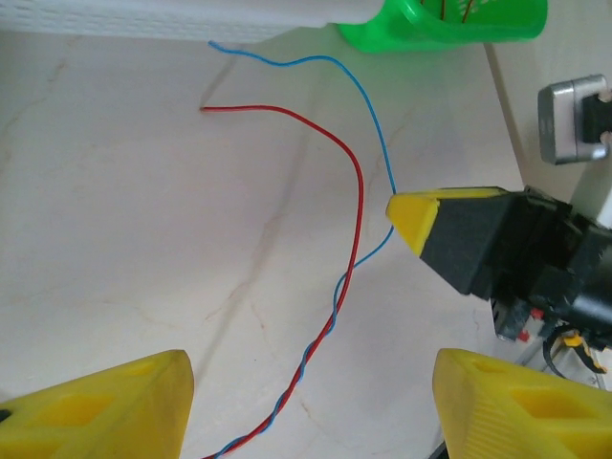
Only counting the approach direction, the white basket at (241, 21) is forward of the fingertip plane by 14 cm.
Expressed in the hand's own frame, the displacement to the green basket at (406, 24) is 8 cm to the right, 9 cm up and 27 cm forward.
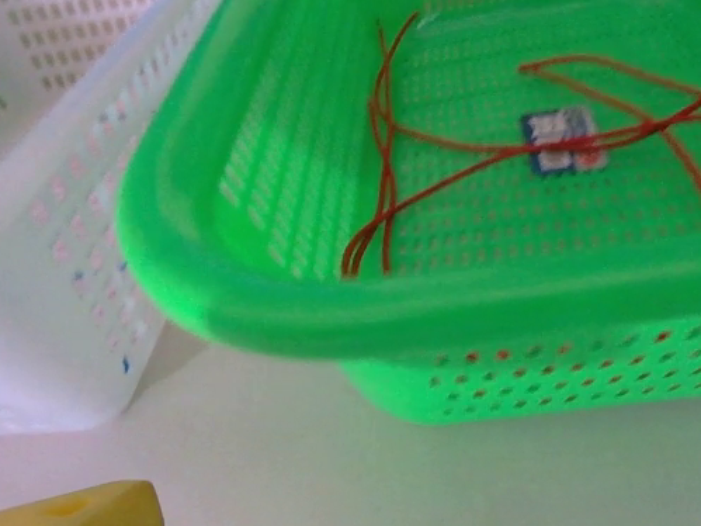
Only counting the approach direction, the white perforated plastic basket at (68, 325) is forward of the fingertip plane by 7 cm.
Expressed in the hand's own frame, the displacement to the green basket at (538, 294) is 2 cm to the right, 4 cm up and 1 cm forward.
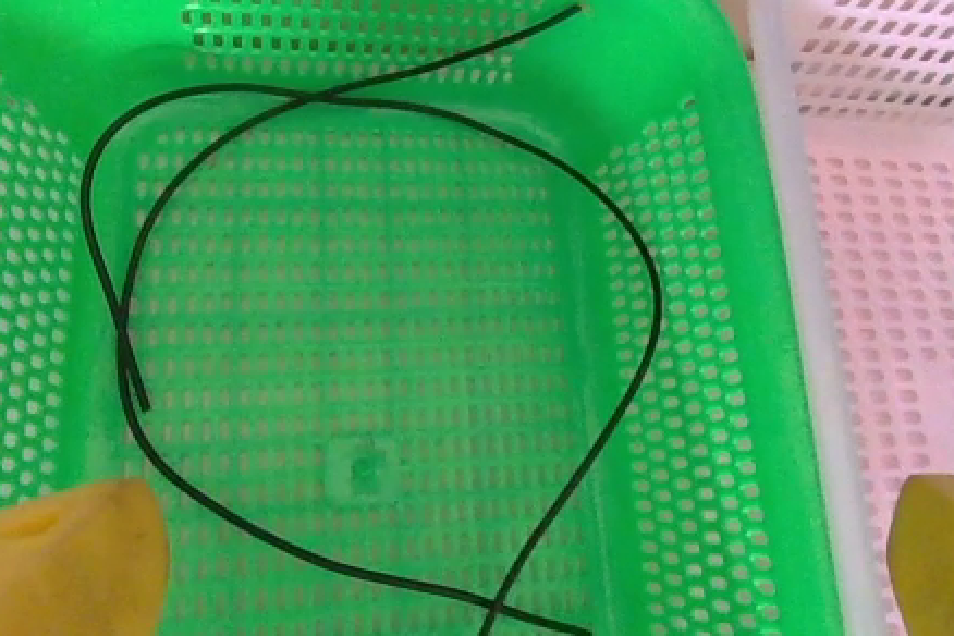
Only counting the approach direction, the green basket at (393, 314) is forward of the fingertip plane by 22 cm.
